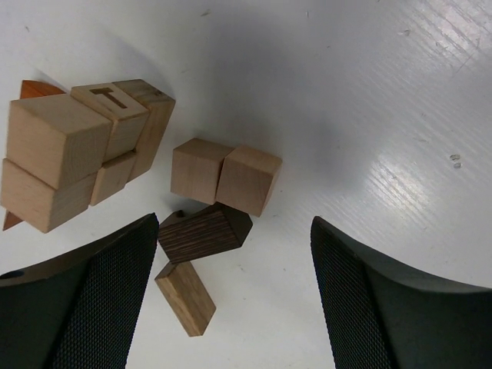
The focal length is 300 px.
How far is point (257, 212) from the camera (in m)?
0.182
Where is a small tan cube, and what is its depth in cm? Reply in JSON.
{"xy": [250, 169], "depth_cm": 17.4}
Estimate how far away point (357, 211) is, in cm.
19.4
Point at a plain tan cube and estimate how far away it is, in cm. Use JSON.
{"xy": [57, 137], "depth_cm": 12.6}
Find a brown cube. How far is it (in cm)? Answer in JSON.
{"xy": [103, 98], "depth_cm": 15.8}
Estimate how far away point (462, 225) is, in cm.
17.9
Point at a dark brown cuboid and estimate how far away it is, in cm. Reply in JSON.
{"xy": [217, 230], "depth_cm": 19.5}
